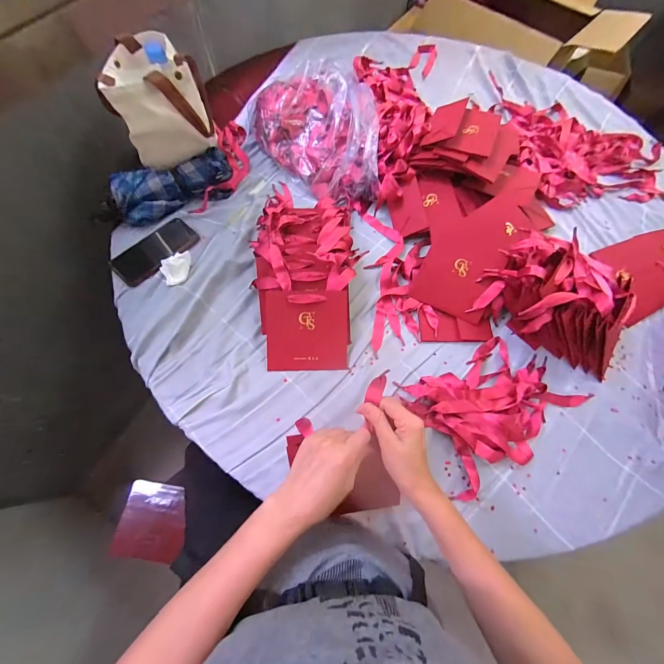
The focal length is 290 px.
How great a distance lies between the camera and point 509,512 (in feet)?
1.48

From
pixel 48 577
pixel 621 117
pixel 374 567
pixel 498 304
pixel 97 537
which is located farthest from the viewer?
pixel 621 117

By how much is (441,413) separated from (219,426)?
0.36m

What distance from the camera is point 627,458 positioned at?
48.7cm

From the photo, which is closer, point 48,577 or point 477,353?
point 477,353

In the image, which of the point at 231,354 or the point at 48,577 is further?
the point at 48,577

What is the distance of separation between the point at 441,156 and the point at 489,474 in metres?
0.60

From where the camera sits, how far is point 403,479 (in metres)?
0.32

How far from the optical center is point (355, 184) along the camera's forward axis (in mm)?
640

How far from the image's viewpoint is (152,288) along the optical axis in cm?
55.9

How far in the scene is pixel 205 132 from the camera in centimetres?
58.7

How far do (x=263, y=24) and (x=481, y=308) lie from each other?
1139mm

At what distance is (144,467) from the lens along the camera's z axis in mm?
838

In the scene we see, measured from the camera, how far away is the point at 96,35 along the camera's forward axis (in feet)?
2.03

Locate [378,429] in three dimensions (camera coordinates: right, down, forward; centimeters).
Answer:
(5.6, 11.7, 35.3)

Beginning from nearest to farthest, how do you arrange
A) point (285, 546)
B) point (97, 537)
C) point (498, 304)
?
1. point (285, 546)
2. point (498, 304)
3. point (97, 537)

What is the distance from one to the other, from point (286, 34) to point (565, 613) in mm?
2287

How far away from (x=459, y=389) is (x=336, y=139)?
580 millimetres

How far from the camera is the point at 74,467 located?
2.159 feet

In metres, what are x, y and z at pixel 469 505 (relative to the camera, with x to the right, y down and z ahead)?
(0.211, 0.266, 0.451)

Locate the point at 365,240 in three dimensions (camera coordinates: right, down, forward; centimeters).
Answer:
(7.3, -19.9, 63.8)

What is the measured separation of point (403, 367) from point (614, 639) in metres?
1.49

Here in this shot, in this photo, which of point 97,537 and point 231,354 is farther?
point 97,537
